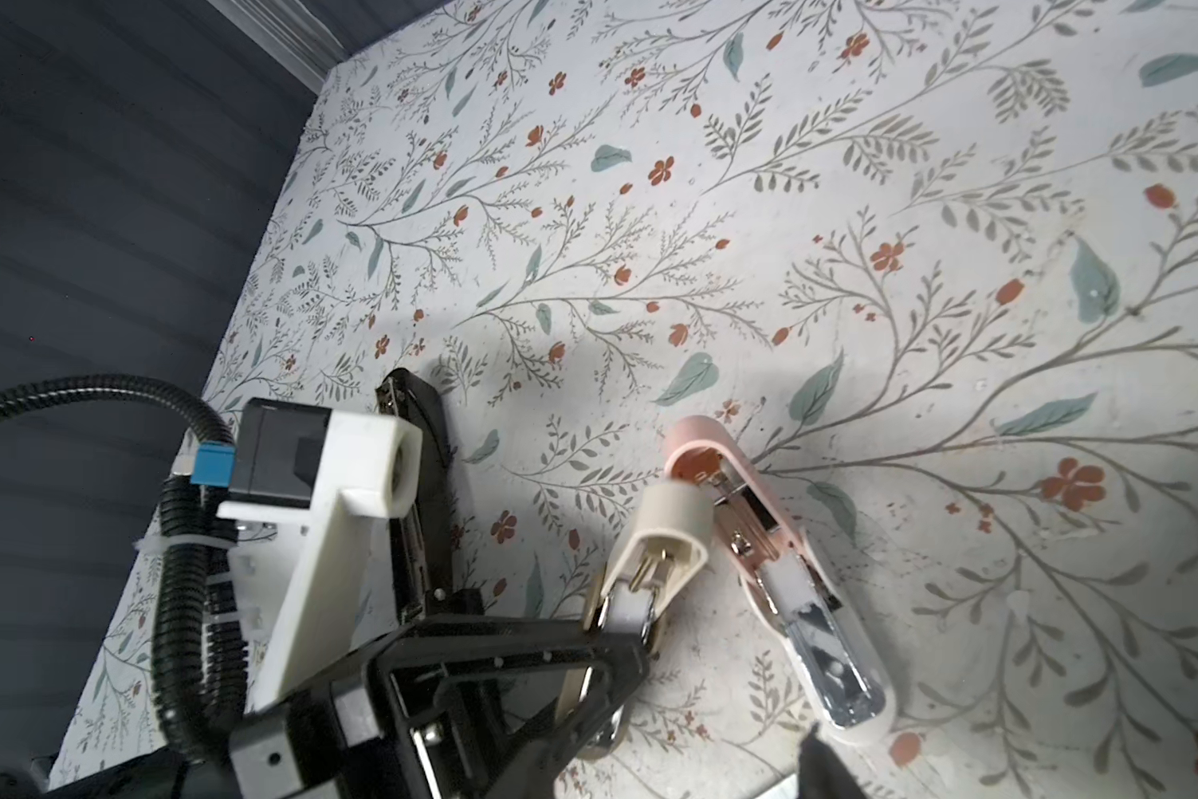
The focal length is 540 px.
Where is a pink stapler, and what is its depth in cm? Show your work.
Location: (798, 603)
Edges: (684, 419), (880, 737)
Size in pixels = sqrt((880 - 684)^2 + (737 - 419)^2) = 374 px
Actual size ≈ 11.6 cm
Depth = focal length * actual size / size in pixels = 540 * 11.6 / 374 = 16.7 cm
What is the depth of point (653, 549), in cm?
17.4
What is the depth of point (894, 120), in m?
0.235
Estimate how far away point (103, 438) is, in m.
0.510
